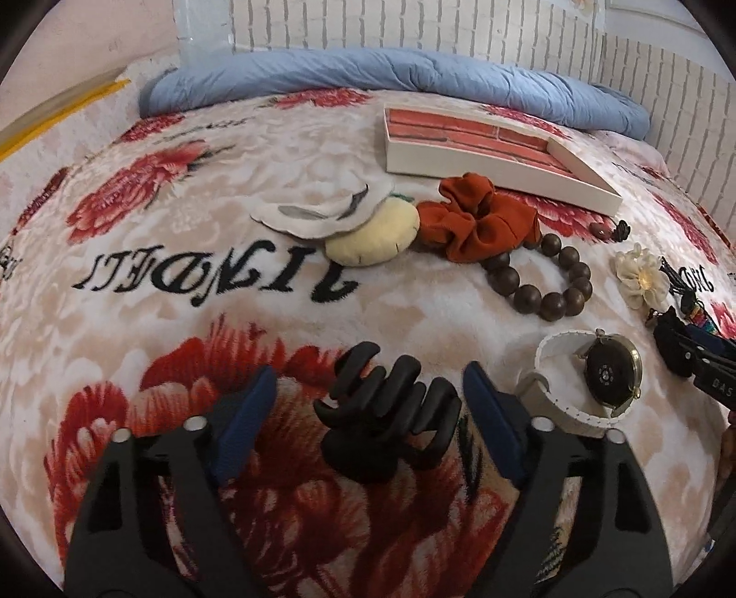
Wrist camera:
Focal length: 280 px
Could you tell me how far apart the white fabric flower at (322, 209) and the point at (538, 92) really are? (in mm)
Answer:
972
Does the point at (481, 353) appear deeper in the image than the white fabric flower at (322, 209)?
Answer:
No
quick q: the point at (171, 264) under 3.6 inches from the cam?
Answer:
No
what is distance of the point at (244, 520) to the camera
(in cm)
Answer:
7.6
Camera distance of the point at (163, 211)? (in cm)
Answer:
22.5
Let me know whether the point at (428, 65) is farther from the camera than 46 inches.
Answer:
No
